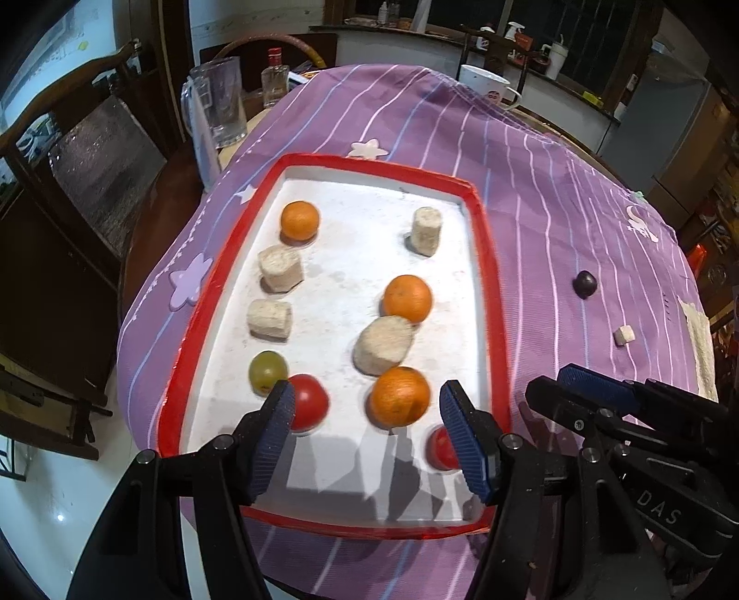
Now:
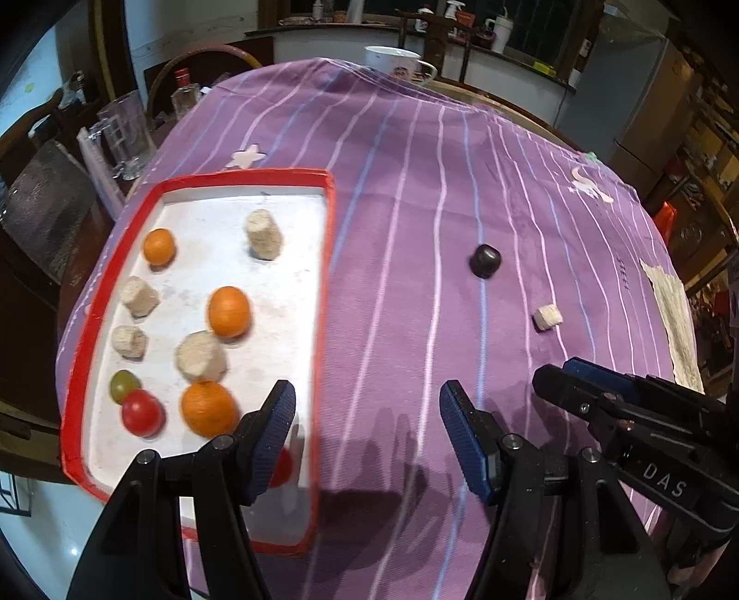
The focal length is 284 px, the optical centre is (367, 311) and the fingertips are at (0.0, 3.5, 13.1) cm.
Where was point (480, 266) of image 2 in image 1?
[582, 288]
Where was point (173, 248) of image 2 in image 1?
[317, 225]
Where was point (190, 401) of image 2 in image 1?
[400, 387]
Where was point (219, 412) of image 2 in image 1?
[422, 402]
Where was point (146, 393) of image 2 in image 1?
[313, 379]
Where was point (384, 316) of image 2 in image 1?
[525, 321]
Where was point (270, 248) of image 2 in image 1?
[434, 245]
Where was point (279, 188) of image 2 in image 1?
[419, 188]
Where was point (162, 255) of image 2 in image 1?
[307, 230]
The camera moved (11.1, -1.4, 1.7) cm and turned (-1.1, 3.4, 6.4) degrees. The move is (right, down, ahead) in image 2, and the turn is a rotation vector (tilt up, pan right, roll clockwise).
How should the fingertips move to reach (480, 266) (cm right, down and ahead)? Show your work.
Match in image 1: (582, 288)
Lens distortion: too large to triangulate
Depth by eye ≈ 23.3 cm
Right of the camera ≈ 9.9 cm
Down from the camera ≈ -3.9 cm
From the fingertips = (right, down, depth) - fingertips = (9.9, -3.9, 23.3) - (0.0, 3.5, 13.1) = (9.9, -7.4, 10.2) cm
Would the fingertips close on that exact spot? no
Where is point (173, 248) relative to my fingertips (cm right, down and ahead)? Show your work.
Match in image 1: (317, 225)
Lens distortion: too large to triangulate
Depth by eye ≈ 20.7 cm
Right of the camera ≈ -17.4 cm
Down from the camera ≈ -5.6 cm
From the fingertips = (right, down, depth) - fingertips = (-17.4, -5.6, 20.7) - (0.0, 3.5, 13.1) = (-17.4, -9.1, 7.6) cm
Would the fingertips close on that exact spot? no
